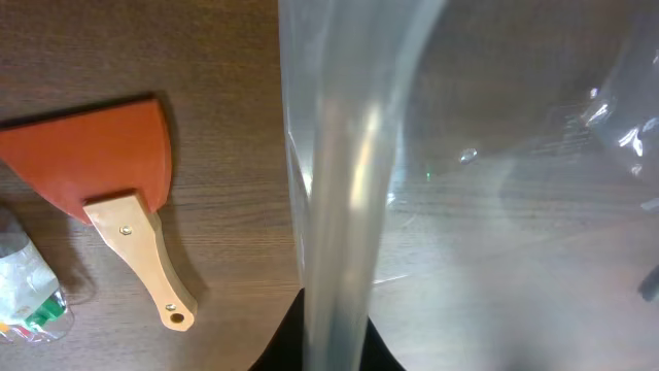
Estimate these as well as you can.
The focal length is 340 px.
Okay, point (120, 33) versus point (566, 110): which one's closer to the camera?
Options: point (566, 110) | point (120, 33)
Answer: point (120, 33)
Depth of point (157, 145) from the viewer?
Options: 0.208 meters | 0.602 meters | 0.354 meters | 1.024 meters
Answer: 0.208 meters
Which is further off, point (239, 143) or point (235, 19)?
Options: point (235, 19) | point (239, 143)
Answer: point (239, 143)
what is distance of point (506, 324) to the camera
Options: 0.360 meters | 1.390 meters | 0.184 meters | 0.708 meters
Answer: 0.360 meters
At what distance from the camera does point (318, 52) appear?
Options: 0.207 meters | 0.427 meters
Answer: 0.207 meters
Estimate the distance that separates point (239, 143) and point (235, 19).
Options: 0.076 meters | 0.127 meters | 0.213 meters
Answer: 0.076 meters
